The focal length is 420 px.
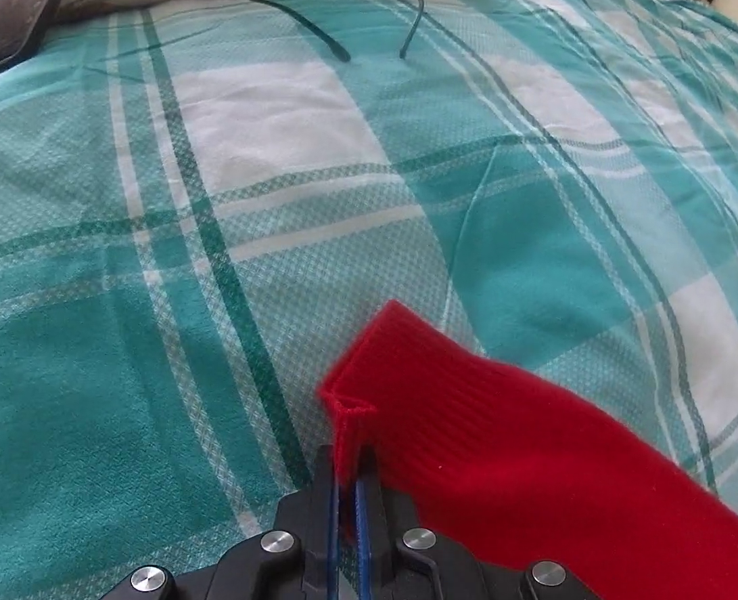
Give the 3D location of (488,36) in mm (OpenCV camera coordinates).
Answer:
(86, -188, 245)

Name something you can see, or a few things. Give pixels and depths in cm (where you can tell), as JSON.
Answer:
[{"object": "sleeve cuff", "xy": [356, 405], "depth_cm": 10.7}, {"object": "phone", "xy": [21, 1]}]

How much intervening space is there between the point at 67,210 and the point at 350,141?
10.8 cm

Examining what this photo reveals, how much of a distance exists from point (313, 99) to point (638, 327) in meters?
0.170

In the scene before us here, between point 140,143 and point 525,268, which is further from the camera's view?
point 525,268

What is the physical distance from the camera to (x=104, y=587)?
65 millimetres

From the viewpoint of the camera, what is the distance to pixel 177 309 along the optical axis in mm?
110

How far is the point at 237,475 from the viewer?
97 mm

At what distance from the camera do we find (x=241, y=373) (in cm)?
10.9

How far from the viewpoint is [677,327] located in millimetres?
160

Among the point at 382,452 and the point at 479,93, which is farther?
the point at 479,93

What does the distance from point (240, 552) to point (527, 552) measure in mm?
84

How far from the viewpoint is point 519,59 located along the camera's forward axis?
23.7 cm

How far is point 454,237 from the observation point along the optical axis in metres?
0.153

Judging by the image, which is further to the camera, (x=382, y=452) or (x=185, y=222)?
(x=185, y=222)

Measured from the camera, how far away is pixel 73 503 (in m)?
0.072

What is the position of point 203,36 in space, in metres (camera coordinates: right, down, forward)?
(-0.083, -0.144, 0.177)

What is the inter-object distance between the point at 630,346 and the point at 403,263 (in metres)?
0.103
